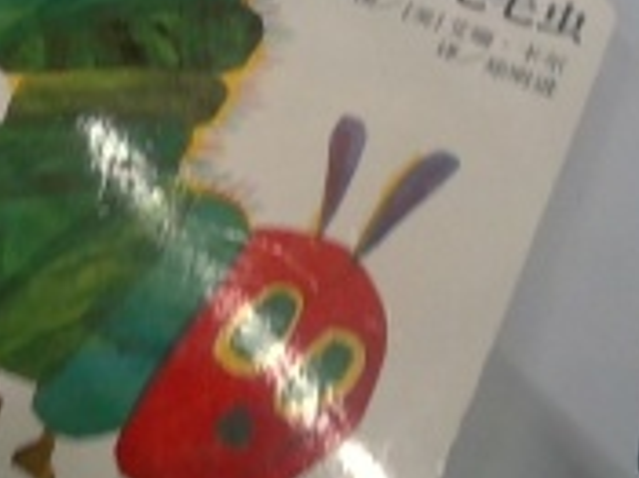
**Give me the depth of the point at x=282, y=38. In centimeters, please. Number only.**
13.5

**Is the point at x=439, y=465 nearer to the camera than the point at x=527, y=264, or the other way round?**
point at x=439, y=465

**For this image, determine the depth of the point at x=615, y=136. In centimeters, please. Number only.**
14.3

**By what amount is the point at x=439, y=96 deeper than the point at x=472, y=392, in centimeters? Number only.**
2.4

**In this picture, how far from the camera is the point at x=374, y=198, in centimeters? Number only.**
12.2

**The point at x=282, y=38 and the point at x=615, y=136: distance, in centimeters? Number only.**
5.9

